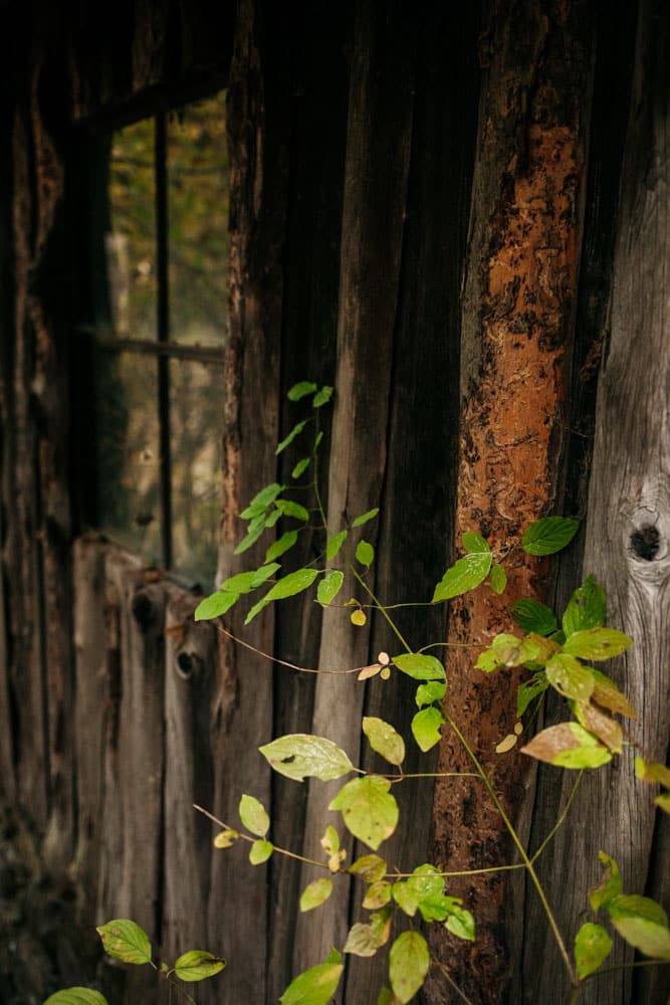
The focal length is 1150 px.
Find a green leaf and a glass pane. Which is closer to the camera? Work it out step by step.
Green leaf: at (306, 758), depth ≈ 122.8 cm
Glass pane: at (198, 222), depth ≈ 188.2 cm
Comparison: 122.8 < 188.2
Closer to the camera: green leaf
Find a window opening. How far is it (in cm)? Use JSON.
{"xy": [164, 337], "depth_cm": 186.5}
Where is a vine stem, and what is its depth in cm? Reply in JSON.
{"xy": [522, 854], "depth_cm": 122.0}
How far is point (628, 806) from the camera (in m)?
1.228
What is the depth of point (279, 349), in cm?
154.5
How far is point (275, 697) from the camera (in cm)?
161.3
